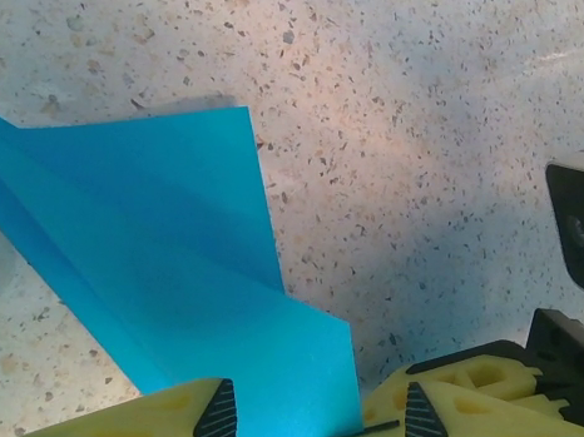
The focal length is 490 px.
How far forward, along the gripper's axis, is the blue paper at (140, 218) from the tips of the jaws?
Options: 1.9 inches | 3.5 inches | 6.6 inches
1.9 inches
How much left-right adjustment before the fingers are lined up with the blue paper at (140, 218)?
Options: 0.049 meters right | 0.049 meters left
0.049 meters left
